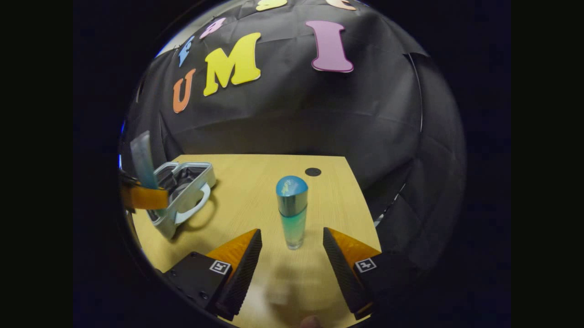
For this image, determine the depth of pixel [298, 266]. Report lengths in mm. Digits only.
232
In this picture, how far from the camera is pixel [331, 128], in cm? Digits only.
58.3
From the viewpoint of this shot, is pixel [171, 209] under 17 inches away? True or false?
true
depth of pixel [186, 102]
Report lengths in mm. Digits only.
564
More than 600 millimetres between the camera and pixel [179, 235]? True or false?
false
